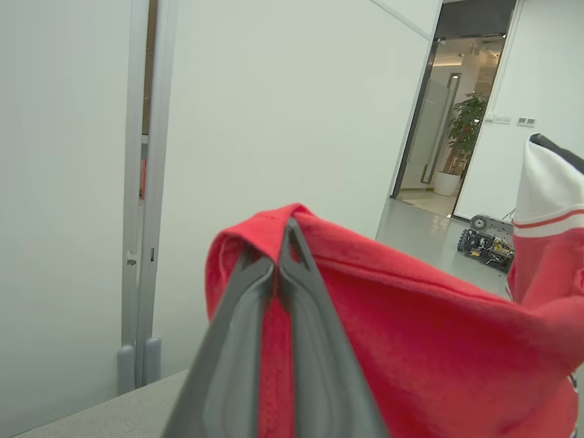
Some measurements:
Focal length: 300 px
Q: how much further back is the spot at (x=367, y=151) compared to the spot at (x=22, y=79)
Use a full sentence.
A: The spot at (x=367, y=151) sits deeper in the scene than the spot at (x=22, y=79), by 72.3 centimetres.
Q: Need depth of the spot at (x=345, y=131) from the camera. Use a full sentence.
A: From the lens, the spot at (x=345, y=131) is about 102.2 centimetres away.
Q: What is the distance between the camera and the spot at (x=79, y=46)? Use a full sentence.
A: The spot at (x=79, y=46) lies at roughly 46.1 centimetres from the camera.
Q: Pick the farther one: the spot at (x=315, y=25) or the spot at (x=353, y=166). Use a full sentence.
A: Measured from the camera, the farther of the spot at (x=315, y=25) and the spot at (x=353, y=166) is the spot at (x=353, y=166).
Q: What's the range from the camera to the spot at (x=36, y=101)? Use a full sentence.
A: The z-distance from the camera to the spot at (x=36, y=101) is 44.6 centimetres.
